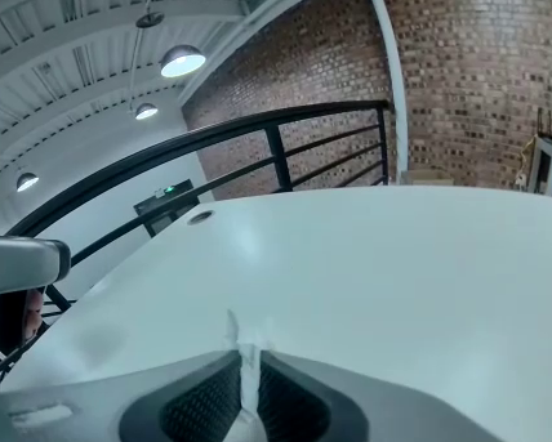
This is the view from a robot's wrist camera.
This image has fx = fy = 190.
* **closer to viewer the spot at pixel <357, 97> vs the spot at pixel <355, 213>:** spot at pixel <355, 213>
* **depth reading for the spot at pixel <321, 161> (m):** 2.5
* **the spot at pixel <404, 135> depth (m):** 1.7
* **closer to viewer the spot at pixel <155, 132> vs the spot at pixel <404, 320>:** spot at pixel <404, 320>
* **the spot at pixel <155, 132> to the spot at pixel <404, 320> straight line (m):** 5.1
